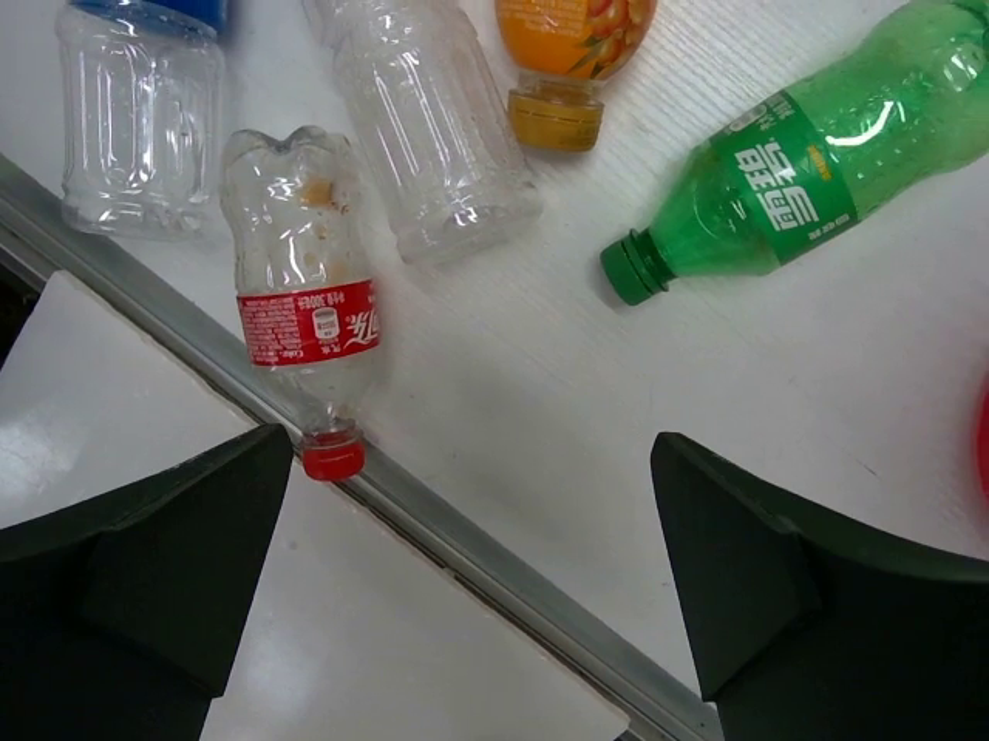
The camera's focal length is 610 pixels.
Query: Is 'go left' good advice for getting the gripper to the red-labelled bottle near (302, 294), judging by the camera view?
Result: yes
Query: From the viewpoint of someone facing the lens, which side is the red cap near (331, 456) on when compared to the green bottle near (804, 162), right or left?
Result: right
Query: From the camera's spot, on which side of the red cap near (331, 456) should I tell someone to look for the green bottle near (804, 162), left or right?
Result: right
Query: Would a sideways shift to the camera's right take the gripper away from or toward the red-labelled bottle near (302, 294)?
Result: away from
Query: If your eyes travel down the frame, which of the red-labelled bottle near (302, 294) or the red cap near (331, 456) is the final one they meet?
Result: the red cap
